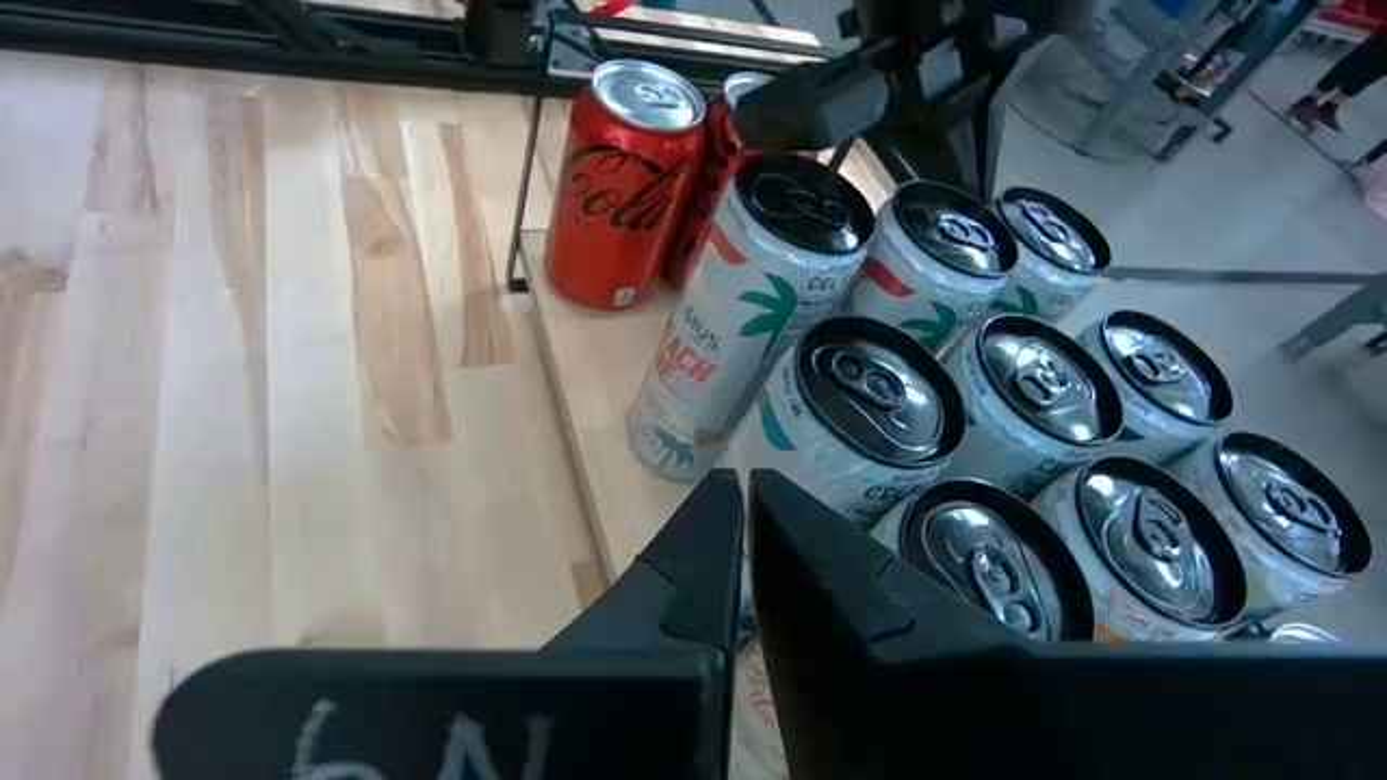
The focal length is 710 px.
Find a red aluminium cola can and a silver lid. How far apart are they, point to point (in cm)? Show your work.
Red aluminium cola can: pixel (633, 150), depth ≈ 31.2 cm
Silver lid: pixel (653, 98), depth ≈ 32.1 cm
Difference in the image plane ≈ 2.8 cm
Depth difference = 32.1 - 31.2 = 0.9 cm
Straight-line distance = √(difference in the image plane² + depth difference²) = √(2.8² + 0.9²) = 2.9 cm
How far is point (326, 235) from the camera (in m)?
0.44
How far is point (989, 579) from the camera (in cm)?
17.5
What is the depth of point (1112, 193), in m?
2.83
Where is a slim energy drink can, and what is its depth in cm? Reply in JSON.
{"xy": [792, 224], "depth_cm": 24.8}
